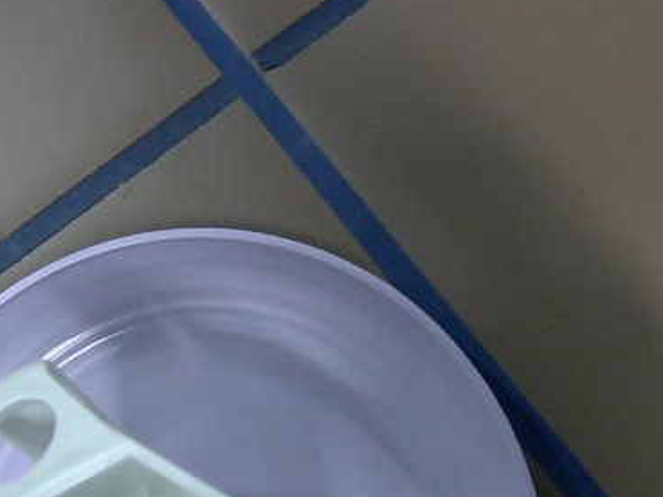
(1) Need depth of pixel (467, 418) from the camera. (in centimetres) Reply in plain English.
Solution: Looking through the camera, pixel (467, 418) is about 24.2 cm away.
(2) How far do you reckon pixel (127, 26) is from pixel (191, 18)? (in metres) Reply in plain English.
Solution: The straight-line distance between pixel (127, 26) and pixel (191, 18) is 0.023 m.
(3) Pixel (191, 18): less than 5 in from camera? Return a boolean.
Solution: False
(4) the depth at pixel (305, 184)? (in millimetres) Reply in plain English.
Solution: In camera coordinates, pixel (305, 184) has a depth of 281 mm.
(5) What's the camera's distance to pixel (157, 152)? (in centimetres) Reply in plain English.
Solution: Looking through the camera, pixel (157, 152) is about 28.5 cm away.
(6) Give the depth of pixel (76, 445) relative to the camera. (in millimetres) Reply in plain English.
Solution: Pixel (76, 445) sits 187 mm from the camera.
